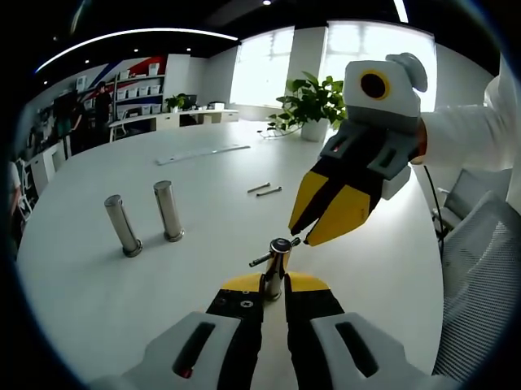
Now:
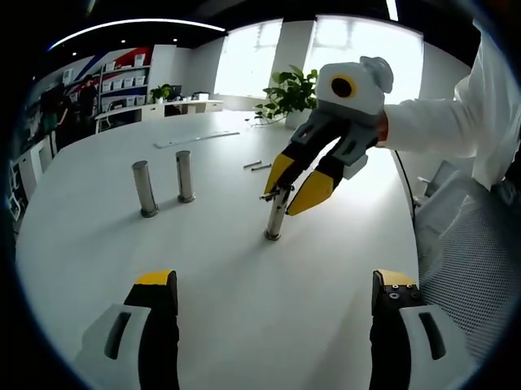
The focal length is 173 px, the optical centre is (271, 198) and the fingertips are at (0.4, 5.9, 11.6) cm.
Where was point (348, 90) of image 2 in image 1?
[381, 89]
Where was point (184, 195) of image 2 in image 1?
[169, 232]
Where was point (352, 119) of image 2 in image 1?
[387, 127]
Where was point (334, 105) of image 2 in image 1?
[366, 109]
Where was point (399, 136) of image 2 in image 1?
[437, 149]
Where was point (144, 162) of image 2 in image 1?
[117, 197]
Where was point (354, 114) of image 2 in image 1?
[390, 120]
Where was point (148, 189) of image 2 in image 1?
[125, 226]
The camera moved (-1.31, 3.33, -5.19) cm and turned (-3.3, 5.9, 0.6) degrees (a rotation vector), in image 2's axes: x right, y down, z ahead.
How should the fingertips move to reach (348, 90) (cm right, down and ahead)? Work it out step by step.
Match in image 1: (381, 89)
Lens distortion: too large to triangulate
Depth ≈ 13.4 cm
Right of the camera ≈ 7.6 cm
Down from the camera ≈ -10.7 cm
Offset = (right, down, depth) - fingertips = (7.6, -10.7, 13.4) - (0.4, 5.9, 11.6) = (7.2, -16.6, 1.8) cm
Between the fingers? no
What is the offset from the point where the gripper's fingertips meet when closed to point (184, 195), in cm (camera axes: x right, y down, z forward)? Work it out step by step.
Match in image 1: (169, 232)
Lens distortion: too large to triangulate
Depth ≈ 20.3 cm
Right of the camera ≈ -11.2 cm
Down from the camera ≈ -0.4 cm
Offset = (right, down, depth) - fingertips = (-11.2, -0.4, 20.3) - (0.4, 5.9, 11.6) = (-11.6, -6.3, 8.7) cm
Between the fingers? no
